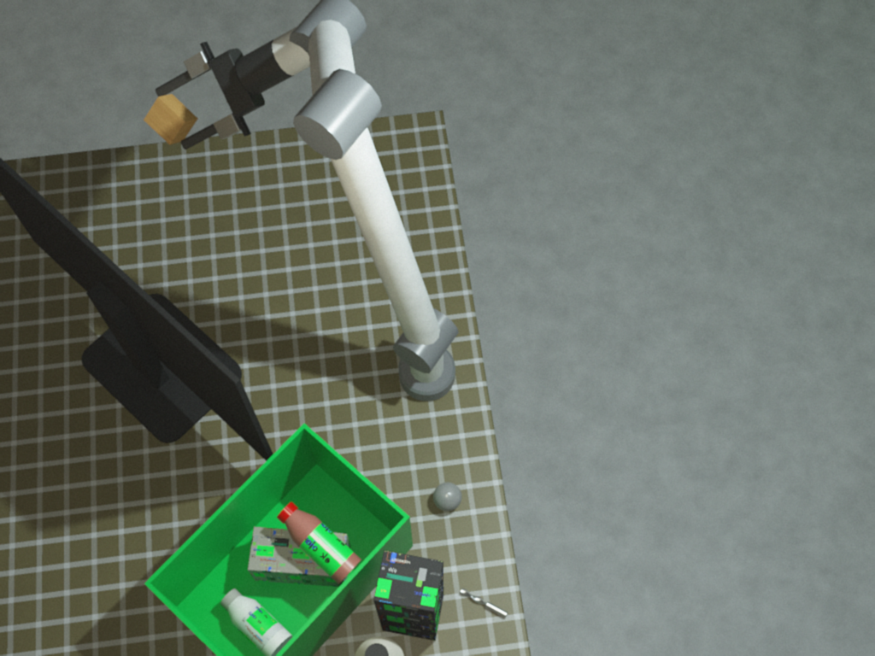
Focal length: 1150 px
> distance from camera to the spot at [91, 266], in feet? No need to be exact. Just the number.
5
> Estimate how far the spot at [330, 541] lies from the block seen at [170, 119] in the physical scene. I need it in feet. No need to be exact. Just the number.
2
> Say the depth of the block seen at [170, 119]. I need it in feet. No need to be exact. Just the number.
5
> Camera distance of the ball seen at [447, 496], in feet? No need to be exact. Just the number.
6
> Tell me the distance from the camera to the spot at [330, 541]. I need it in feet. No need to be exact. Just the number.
5
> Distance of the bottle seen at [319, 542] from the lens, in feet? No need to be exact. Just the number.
5
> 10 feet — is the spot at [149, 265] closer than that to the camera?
yes
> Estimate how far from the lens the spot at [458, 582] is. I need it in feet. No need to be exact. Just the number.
6
